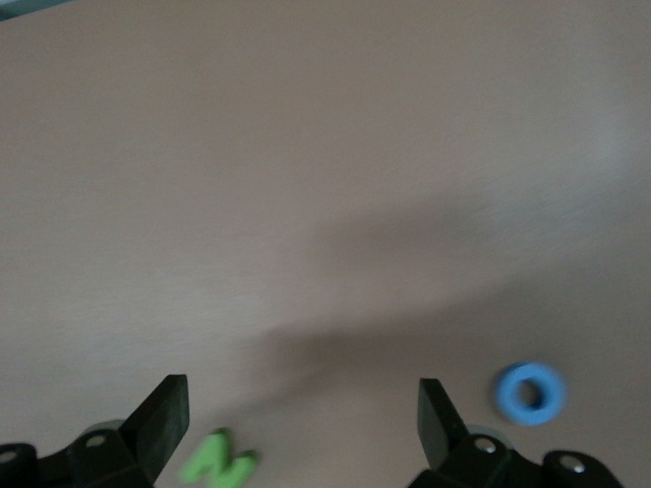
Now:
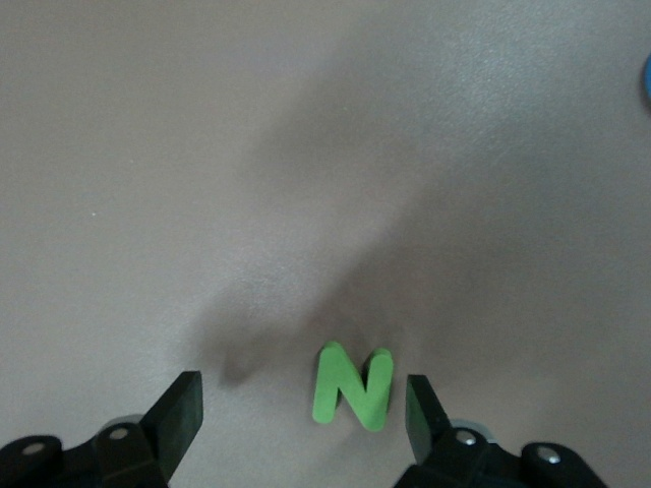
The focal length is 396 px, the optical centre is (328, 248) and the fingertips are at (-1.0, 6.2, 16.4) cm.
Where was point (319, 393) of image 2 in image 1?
[190, 462]
